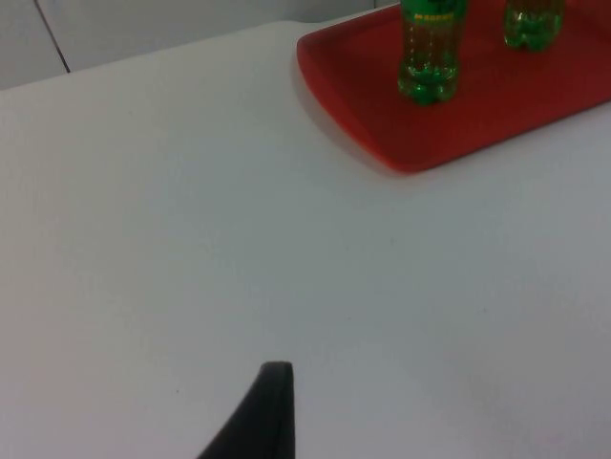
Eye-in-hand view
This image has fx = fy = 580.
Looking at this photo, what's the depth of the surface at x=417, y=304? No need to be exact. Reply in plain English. Roughly 464 millimeters from the viewpoint.
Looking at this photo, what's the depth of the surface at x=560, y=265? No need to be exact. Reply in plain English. Roughly 477 millimeters from the viewpoint.
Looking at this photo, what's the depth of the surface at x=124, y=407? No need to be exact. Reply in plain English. Roughly 428 millimeters from the viewpoint.
